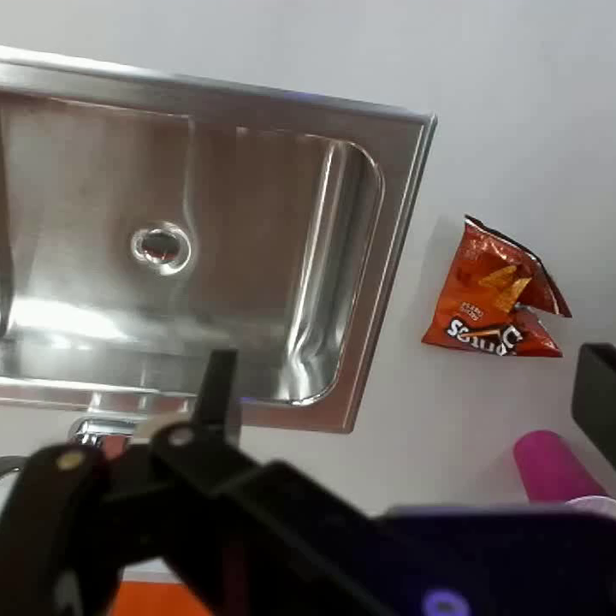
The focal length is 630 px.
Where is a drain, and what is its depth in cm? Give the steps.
Pixel: (160, 240)
Edge pixels: (135, 231), (188, 261)
Apparent size = sqrt((188 - 135)^2 + (261 - 231)^2) = 61 px
True size: about 6.6 cm
Distance = focal length * true size / apparent size = 630 * 6.6 / 61 = 68.2 cm
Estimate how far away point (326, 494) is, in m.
0.092
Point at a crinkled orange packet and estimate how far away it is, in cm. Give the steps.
Pixel: (499, 285)
Edge pixels: (490, 353), (526, 248)
Apparent size = sqrt((526 - 490)^2 + (353 - 248)^2) = 111 px
True size: about 11.5 cm
Distance = focal length * true size / apparent size = 630 * 11.5 / 111 = 65.3 cm
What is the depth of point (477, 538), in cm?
9.1
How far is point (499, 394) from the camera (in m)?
0.728
